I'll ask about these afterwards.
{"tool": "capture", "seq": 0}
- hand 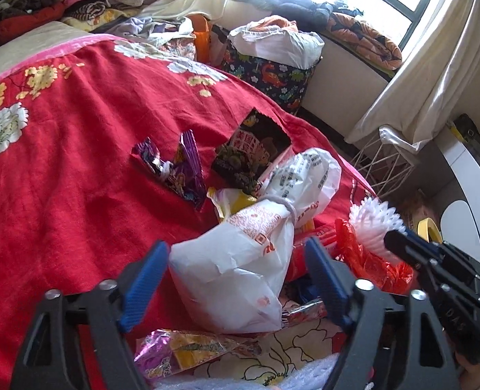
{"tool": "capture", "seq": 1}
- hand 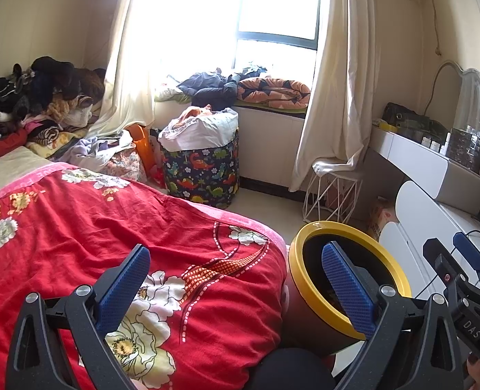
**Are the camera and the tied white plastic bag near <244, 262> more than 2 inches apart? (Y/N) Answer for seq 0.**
Y.

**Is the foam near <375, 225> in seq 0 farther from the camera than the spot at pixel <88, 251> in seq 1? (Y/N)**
N.

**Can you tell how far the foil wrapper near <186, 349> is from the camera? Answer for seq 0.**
3.4 inches.

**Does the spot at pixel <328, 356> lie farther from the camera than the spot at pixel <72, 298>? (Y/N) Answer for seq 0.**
Y.

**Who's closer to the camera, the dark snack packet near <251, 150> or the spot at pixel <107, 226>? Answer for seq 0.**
The spot at pixel <107, 226>.

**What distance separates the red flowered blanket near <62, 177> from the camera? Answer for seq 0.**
5.1 inches.

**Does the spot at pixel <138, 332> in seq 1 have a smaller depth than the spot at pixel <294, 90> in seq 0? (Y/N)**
Y.

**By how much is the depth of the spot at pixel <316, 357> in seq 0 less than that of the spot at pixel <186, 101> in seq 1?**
56.2 inches.

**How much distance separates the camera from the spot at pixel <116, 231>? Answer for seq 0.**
5.0 inches.

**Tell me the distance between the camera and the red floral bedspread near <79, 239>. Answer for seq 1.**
11.7 inches.

